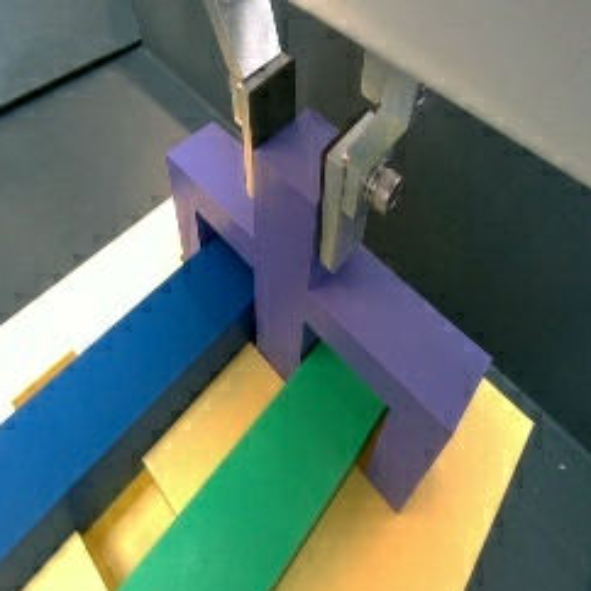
How far is pixel (516, 326) from me, looking through this camera?
Answer:
About 264 mm.
how far is it pixel (562, 135) to pixel (162, 255)
Answer:
About 208 mm.
Measure the straight-line distance from pixel (118, 545) to pixel (357, 304).
Answer:
About 141 mm.
